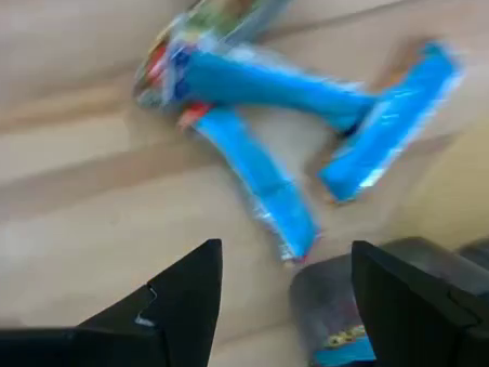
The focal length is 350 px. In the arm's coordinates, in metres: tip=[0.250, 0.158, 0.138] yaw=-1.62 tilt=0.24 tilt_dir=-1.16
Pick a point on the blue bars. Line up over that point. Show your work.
Blue bars: pixel (263, 196)
Going straight down, the gripper lands at: (228, 175)
Offset right in the image: about 0.020 m
Offset up in the image: about -0.012 m
Image right, in the arm's axes = (cos(yaw), sin(yaw)) = (cos(-1.62), sin(-1.62)) = (-0.049, -0.999)
Image up, in the arm's axes = (-sin(yaw), cos(yaw)) = (0.999, -0.049)
Move = offset right * image right + offset up * image up = 0.020 * (-0.049, -0.999) + (-0.012) * (0.999, -0.049) = (-0.013, -0.019) m
Target = tip + move = (0.250, 0.158) + (-0.013, -0.019) = (0.237, 0.139) m
Length of the move = sqrt((-0.013)^2 + (-0.019)^2) = 0.023 m
Lined up before the move (within 0.02 m)? 0.023 >= 0.02, so no
